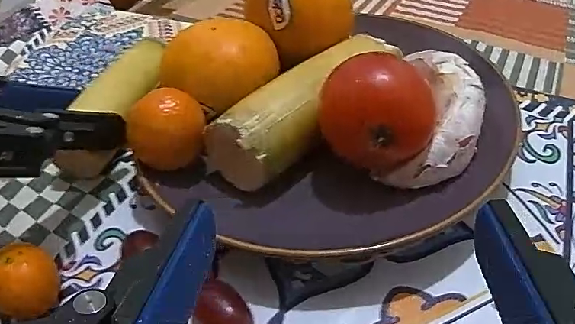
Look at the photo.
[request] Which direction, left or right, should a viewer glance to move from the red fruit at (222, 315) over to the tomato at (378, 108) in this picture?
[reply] right
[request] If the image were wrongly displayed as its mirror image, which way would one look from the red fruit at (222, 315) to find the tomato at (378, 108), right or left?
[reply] left
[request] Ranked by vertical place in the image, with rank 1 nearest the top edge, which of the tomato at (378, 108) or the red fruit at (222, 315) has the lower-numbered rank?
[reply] the tomato
